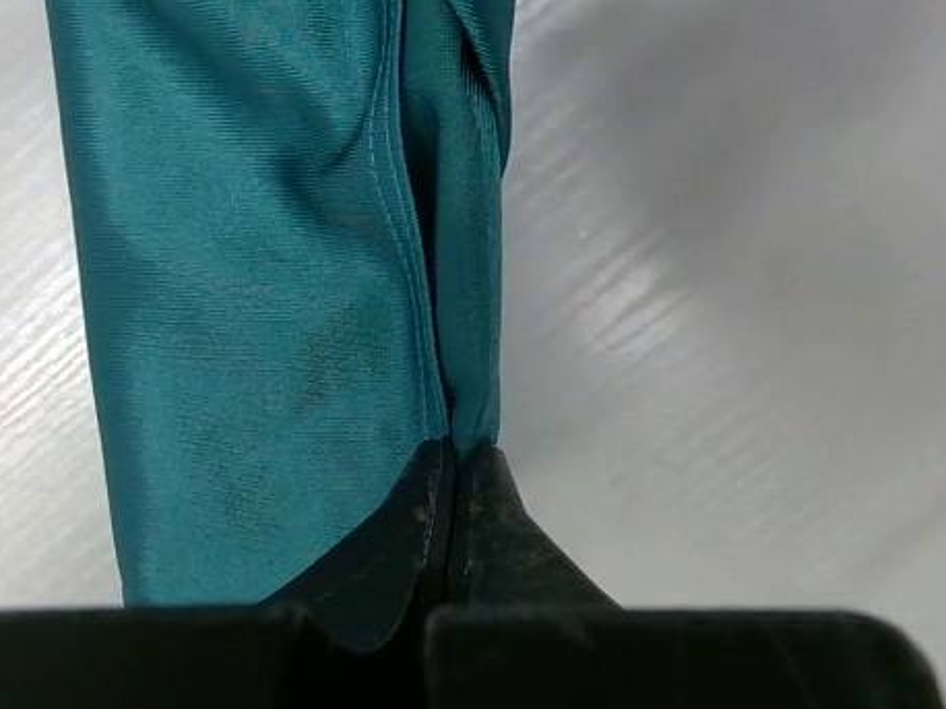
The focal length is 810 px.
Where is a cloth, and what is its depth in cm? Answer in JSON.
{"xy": [279, 38], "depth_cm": 14.5}
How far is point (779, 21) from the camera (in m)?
0.166
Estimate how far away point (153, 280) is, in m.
0.156
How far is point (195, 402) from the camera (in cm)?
16.5
